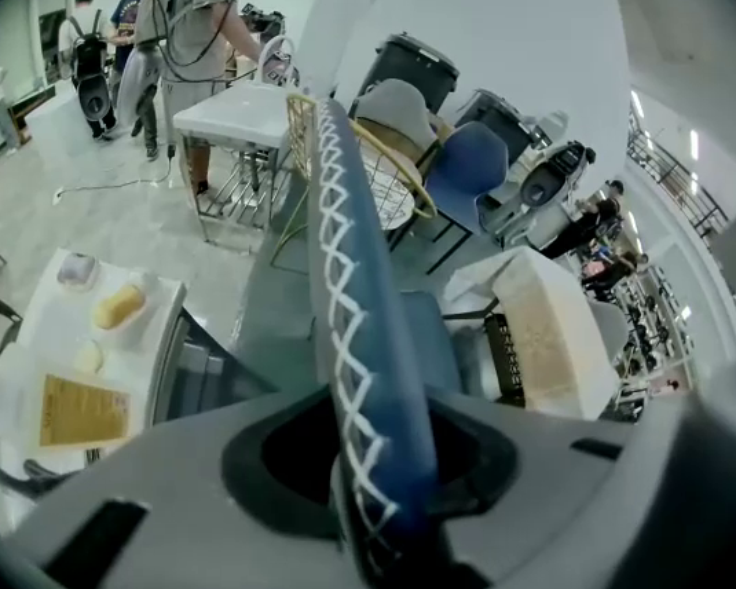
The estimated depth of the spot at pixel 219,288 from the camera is 39.5 in.
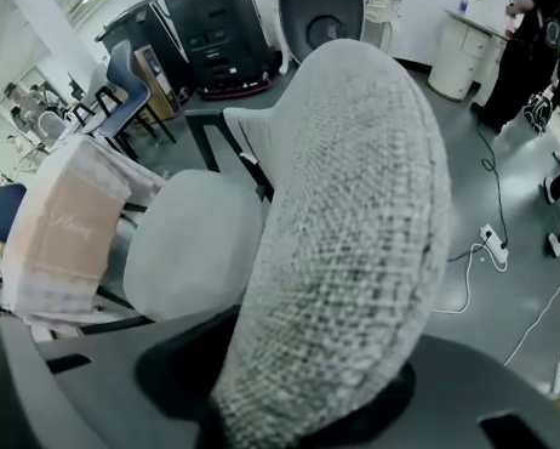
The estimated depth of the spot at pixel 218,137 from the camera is 46.5 in.
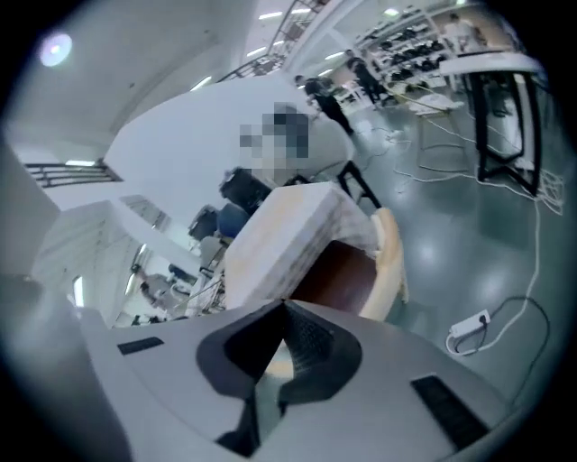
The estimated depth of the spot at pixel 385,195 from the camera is 39.8 in.
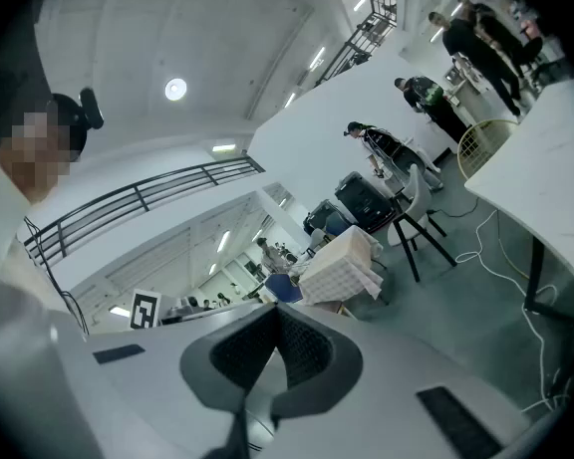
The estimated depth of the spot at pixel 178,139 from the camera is 119.6 in.
